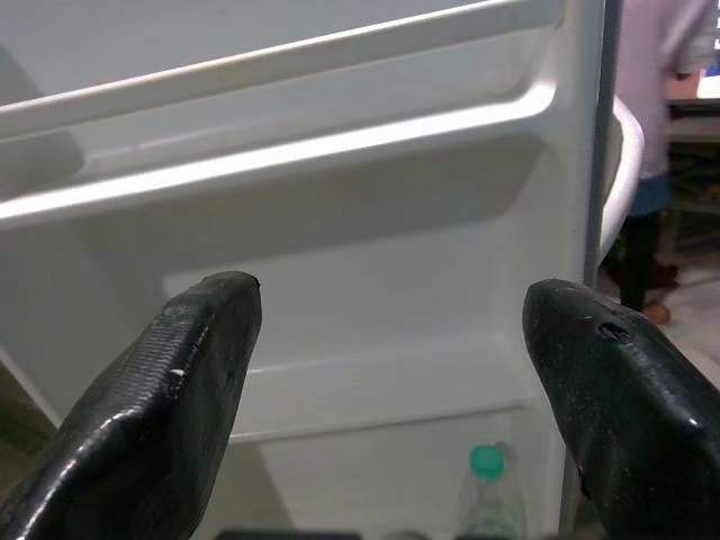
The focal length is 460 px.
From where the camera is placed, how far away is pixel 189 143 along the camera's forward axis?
241 mm

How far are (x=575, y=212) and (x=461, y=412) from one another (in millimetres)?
197

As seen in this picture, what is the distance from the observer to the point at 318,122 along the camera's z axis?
9.17 inches

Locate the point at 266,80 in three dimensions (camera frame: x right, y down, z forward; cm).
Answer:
(-4.5, -8.5, 19.9)

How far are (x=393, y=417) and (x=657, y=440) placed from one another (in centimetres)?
32.1

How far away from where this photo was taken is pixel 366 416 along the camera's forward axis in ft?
1.21

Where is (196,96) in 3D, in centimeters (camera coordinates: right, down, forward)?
(-7.7, -7.9, 20.2)

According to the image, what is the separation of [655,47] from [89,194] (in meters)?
1.07

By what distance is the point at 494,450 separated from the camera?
15.64 inches

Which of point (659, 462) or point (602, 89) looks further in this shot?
point (602, 89)

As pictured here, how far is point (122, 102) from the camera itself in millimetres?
203

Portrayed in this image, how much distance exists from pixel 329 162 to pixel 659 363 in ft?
0.59

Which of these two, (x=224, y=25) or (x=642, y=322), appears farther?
(x=224, y=25)

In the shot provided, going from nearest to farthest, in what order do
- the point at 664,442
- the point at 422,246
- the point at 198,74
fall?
the point at 664,442
the point at 198,74
the point at 422,246

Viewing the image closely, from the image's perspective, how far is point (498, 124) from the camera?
0.21m

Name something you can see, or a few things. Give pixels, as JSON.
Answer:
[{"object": "lowest door shelf", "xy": [371, 388]}]

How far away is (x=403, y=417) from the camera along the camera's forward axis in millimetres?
366

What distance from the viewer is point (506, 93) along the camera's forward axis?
22.3 cm
